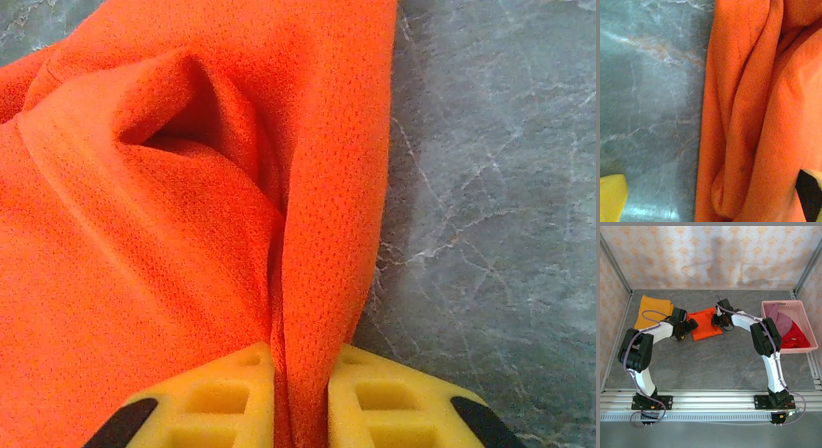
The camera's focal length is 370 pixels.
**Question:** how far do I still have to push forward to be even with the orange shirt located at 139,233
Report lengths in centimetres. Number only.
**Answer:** 1.3

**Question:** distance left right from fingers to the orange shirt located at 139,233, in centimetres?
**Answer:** 4.2 left

